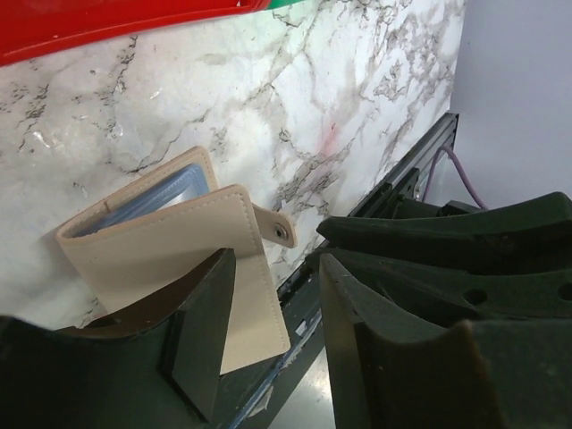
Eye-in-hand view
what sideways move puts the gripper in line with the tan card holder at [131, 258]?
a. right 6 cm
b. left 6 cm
b
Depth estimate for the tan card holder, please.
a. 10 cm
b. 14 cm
b
